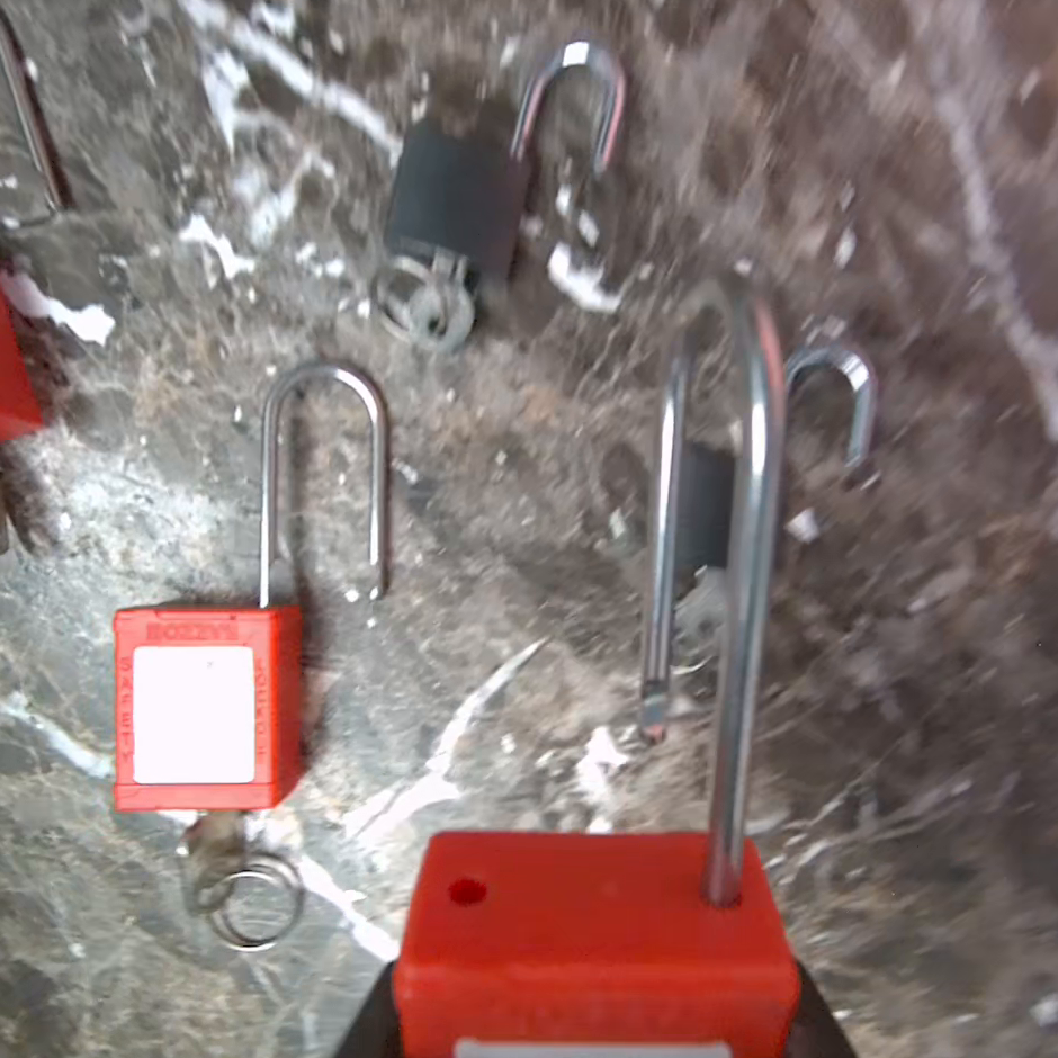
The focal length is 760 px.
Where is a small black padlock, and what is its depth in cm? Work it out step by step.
Location: (458, 198)
Endpoints: (375, 310), (593, 45)
Apparent size = √((593 - 375)² + (310 - 45)²) = 343 px
Physical size ≈ 8.7 cm
Distance from the camera = focal length × physical size / apparent size = 760 × 8.7 / 343 = 19.3 cm
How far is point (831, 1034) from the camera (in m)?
0.073
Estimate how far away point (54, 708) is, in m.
0.200
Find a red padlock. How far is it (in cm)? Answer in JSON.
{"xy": [593, 973], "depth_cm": 7.2}
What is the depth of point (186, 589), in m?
0.201
